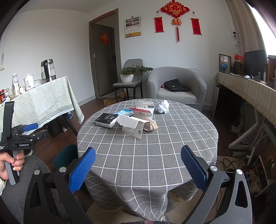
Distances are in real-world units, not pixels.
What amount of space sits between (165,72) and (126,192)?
5.323 feet

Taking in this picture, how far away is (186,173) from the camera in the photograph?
0.577 ft

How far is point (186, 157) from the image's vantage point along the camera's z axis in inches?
3.67

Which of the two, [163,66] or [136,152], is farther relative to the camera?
[163,66]

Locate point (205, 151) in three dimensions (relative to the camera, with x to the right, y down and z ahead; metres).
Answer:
(0.170, 0.089, 0.214)

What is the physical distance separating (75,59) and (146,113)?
7.446 feet

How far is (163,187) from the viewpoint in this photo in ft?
0.514

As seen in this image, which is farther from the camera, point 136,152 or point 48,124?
point 48,124

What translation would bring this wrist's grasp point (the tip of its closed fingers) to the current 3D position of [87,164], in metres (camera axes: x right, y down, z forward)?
(-0.049, 0.010, -0.043)

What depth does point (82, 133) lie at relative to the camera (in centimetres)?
31.9

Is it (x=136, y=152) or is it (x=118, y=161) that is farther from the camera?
(x=136, y=152)

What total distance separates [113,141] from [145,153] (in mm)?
96

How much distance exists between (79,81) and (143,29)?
1.700m

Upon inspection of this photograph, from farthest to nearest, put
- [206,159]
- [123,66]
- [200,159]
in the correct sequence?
[123,66]
[206,159]
[200,159]

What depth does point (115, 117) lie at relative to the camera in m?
0.349

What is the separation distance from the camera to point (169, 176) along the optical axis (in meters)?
0.176

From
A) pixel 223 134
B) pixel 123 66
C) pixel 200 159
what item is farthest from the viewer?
pixel 123 66

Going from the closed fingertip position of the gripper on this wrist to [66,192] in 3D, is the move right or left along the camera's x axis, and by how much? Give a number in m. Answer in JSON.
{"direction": "left", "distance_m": 0.044}

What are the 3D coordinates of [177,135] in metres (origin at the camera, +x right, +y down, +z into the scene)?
(0.116, 0.054, 0.289)

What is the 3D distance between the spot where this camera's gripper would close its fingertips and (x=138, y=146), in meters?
0.140

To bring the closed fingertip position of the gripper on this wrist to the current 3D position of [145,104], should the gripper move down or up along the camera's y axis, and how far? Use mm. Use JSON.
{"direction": "up", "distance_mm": 80}

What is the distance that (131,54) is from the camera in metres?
1.712

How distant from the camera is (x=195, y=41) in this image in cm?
116.5

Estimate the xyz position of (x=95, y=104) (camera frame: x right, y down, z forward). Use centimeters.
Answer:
(-89.6, -24.6, 213.8)

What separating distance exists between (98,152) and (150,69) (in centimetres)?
154.8

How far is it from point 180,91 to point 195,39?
3.177 ft

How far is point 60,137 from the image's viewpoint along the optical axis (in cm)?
112.0
